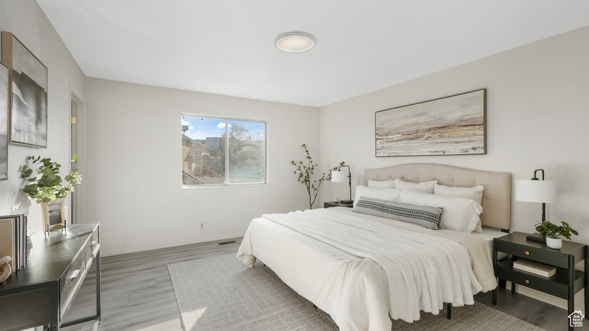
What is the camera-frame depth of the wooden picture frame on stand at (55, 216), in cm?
196.6
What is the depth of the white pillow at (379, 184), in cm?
407.4
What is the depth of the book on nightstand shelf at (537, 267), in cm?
236.5
